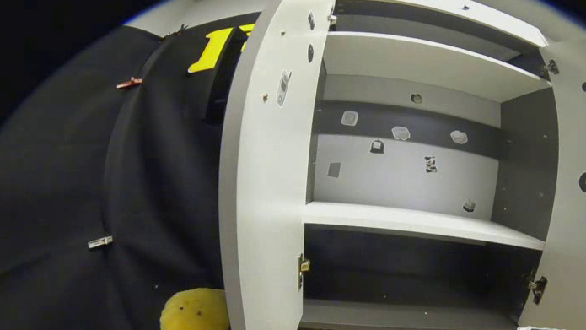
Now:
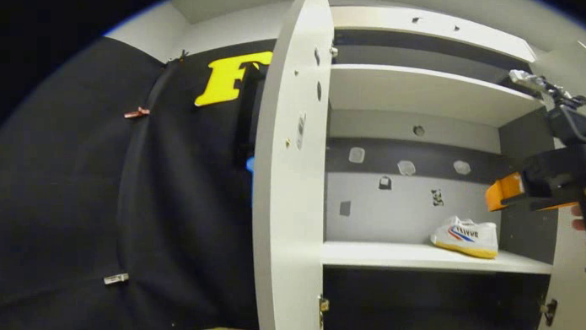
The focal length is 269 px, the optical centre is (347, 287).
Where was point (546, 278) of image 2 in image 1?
[537, 254]
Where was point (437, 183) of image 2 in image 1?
[431, 150]
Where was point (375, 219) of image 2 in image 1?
[365, 181]
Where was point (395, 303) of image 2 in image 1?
[380, 269]
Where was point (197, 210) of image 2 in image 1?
[183, 172]
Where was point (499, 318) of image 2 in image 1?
[485, 292]
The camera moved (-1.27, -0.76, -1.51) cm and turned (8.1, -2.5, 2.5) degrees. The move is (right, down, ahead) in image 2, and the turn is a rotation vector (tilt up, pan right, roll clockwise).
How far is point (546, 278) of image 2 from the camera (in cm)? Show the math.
In image 1: (537, 254)
Lens distortion: too large to triangulate
Depth by eye ≈ 43.7 cm
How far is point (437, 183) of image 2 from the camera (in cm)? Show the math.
In image 1: (431, 150)
Lens distortion: too large to triangulate
Depth by eye ≈ 64.8 cm
